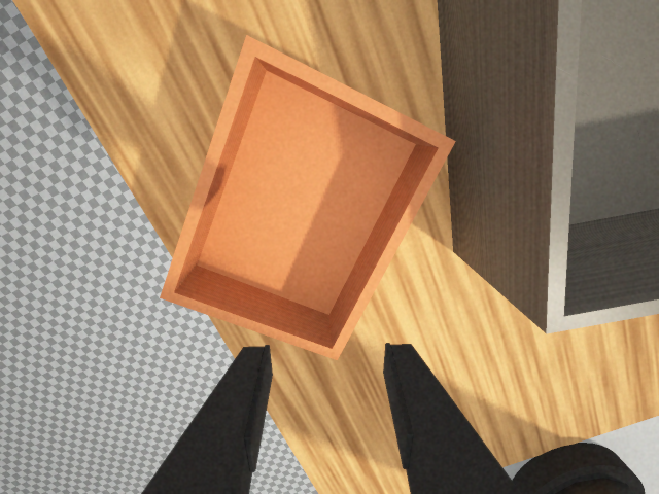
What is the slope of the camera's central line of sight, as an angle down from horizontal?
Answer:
71°
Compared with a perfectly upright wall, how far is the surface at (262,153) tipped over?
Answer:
90°
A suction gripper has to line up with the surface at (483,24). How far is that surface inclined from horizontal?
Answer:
90°
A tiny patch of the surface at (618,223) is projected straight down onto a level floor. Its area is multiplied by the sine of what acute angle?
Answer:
0°
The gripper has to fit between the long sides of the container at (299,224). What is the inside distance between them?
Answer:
3 inches
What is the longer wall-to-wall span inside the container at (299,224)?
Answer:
4 inches
